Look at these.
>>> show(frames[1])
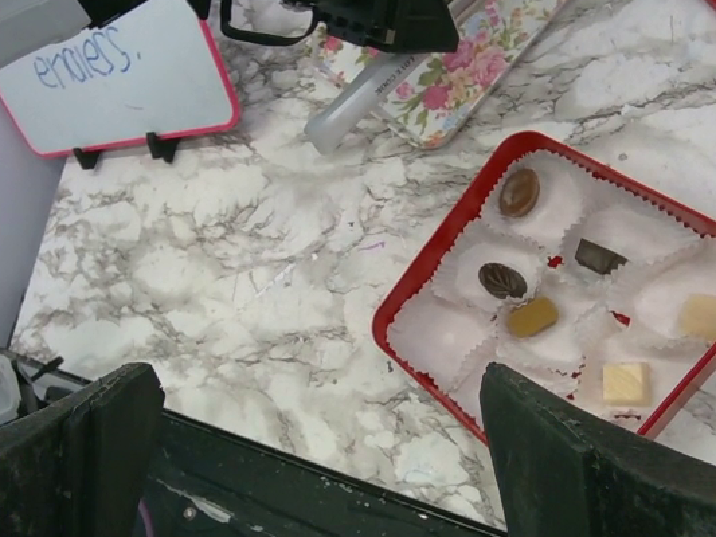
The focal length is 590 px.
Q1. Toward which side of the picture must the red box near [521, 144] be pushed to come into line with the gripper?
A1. left

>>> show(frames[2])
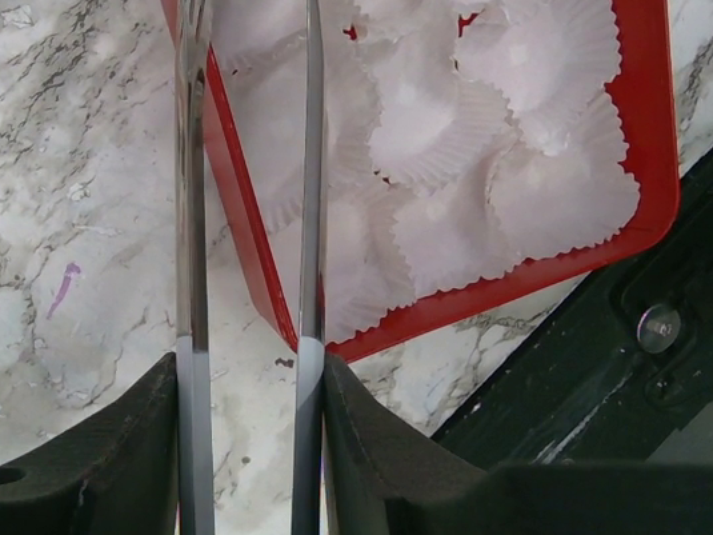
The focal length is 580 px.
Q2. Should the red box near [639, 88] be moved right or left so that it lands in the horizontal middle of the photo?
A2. left

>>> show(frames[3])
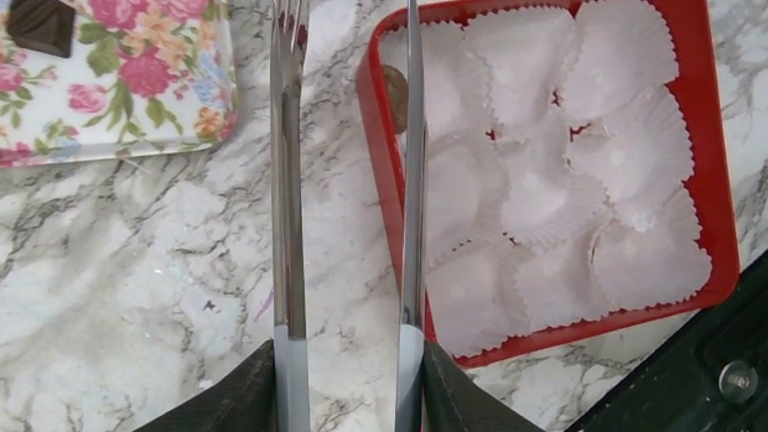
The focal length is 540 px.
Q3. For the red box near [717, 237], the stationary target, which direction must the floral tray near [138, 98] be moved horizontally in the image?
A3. right

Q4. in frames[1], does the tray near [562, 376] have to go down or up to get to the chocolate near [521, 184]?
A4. up

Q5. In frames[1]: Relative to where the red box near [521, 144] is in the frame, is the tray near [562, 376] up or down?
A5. down

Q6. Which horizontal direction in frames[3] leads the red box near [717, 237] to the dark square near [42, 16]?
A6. left

